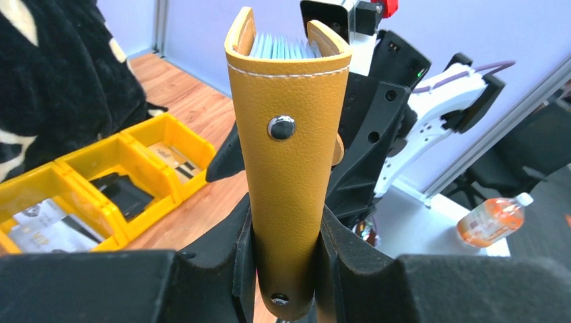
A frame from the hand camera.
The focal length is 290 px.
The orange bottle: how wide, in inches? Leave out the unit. 4.2
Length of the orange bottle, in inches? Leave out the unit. 8.2
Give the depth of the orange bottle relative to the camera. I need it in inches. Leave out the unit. 30.4
